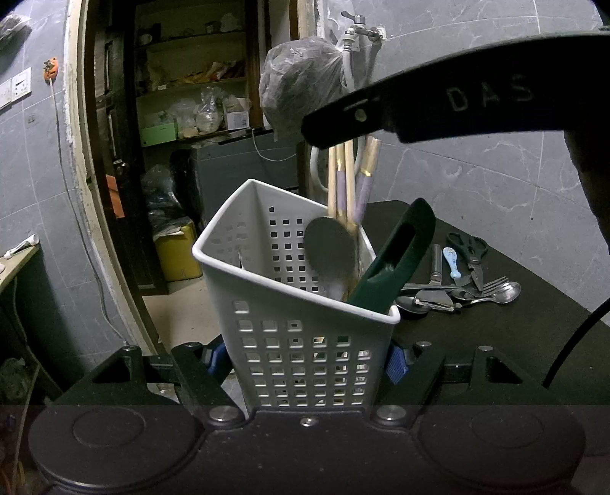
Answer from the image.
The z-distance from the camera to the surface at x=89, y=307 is 75.9 centimetres.
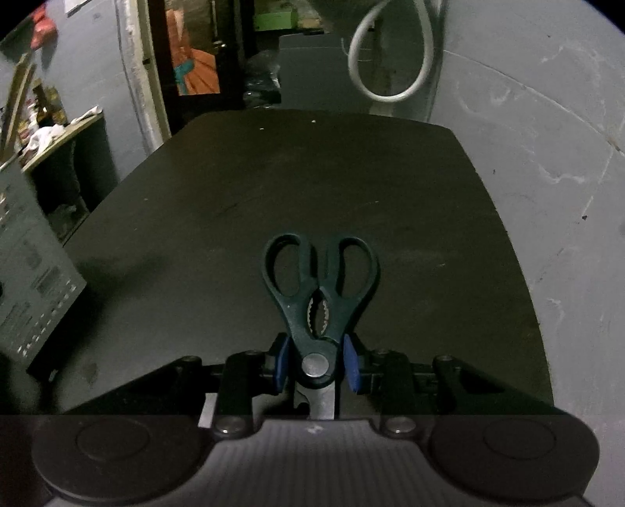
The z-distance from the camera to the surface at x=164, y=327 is 18.9 centimetres.
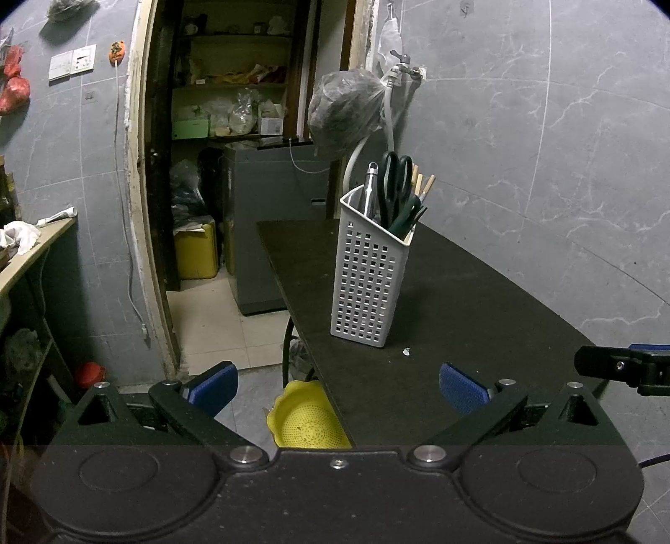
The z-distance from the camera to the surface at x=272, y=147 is 130.0 centimetres.
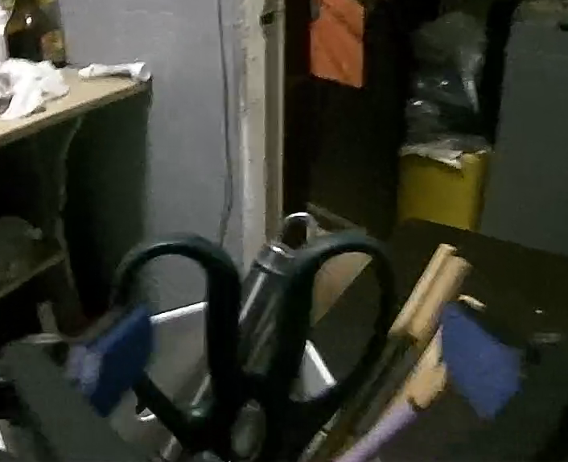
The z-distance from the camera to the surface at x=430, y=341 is 19.5 centimetres.
